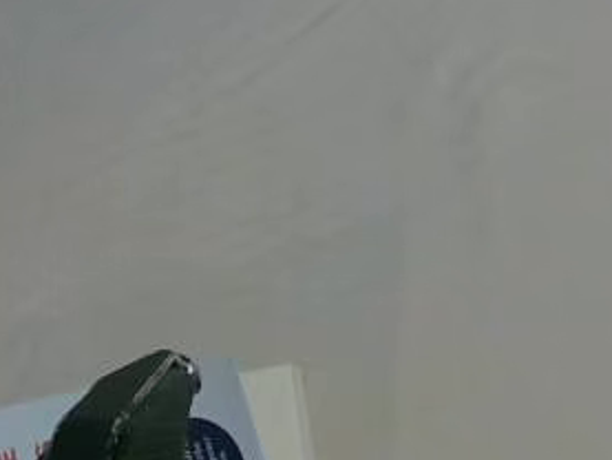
### At what distance from the camera does the spot at pixel 520,458 appear? [metres]
0.333 m.

### Pick the nearer of the spot at pixel 564,295 and the spot at pixel 62,180.
The spot at pixel 564,295.

### Please compute the straight-line distance between the spot at pixel 193,317 and the spot at pixel 162,71. [metres]
0.146 m.

### Tell me if the spot at pixel 162,71 is farther away than the spot at pixel 529,122. Return a boolean.
True

### What is the Euclidean distance between the spot at pixel 529,122 and the spot at pixel 62,180? [metres]
0.225 m.

